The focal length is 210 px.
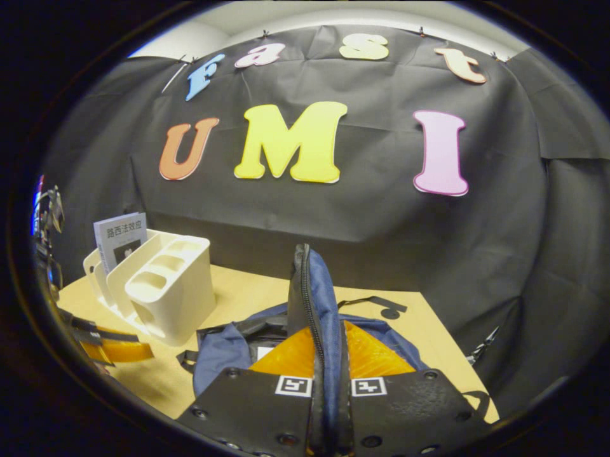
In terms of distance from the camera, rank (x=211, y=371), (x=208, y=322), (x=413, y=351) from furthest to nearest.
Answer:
(x=208, y=322)
(x=413, y=351)
(x=211, y=371)

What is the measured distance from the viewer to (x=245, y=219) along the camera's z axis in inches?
26.36

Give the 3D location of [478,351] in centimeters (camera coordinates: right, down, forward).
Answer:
(73.3, 58.9, 49.7)

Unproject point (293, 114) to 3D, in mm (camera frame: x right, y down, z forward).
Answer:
(-48, -425, 592)

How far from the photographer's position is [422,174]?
0.498m

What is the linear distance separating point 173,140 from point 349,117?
69.9 centimetres

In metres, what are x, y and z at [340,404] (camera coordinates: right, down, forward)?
(0.010, 0.073, 0.049)

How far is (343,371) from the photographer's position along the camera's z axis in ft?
0.234

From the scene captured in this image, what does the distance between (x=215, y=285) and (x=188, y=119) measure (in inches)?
29.47

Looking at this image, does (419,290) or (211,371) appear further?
(419,290)

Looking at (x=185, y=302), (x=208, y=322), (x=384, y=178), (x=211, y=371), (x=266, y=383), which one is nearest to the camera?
(x=266, y=383)

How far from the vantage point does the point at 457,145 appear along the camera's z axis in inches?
17.33

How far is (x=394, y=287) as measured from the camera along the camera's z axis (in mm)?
617

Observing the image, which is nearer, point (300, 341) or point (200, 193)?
point (300, 341)

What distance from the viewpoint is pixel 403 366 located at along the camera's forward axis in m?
0.068

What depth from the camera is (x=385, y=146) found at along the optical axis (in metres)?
0.530

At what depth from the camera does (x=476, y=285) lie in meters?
0.498

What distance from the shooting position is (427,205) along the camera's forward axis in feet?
1.685

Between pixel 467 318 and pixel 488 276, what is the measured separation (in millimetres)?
205

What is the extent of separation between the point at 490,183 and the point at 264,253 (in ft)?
2.532

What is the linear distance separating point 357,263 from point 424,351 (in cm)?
35.8

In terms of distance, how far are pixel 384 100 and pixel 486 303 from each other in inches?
34.04

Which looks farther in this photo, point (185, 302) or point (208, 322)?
point (208, 322)
